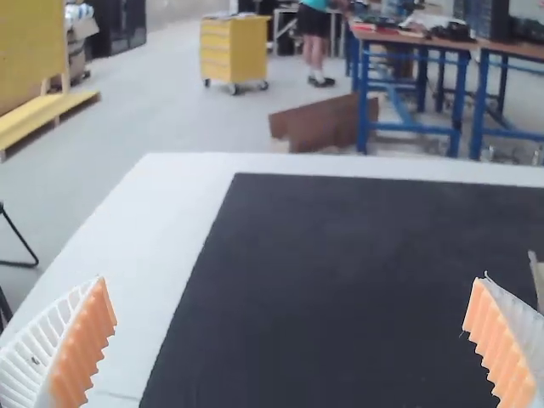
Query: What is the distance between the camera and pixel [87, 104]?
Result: 4.71 metres
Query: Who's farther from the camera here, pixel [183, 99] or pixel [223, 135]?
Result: Pixel [183, 99]
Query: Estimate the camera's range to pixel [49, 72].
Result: 4.61 metres
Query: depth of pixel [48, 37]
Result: 4.43 metres
